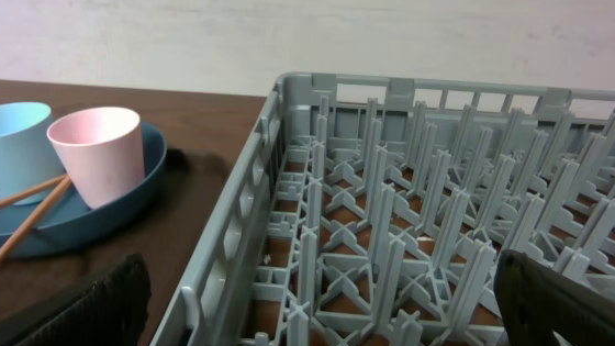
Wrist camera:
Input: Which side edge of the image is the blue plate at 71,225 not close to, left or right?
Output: right
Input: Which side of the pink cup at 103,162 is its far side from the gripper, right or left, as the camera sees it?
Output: left
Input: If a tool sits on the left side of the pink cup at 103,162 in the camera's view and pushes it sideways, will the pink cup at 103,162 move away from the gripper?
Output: no
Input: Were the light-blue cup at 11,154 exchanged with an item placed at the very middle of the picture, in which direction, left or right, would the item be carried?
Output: left
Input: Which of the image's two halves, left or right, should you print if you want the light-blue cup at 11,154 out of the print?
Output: right
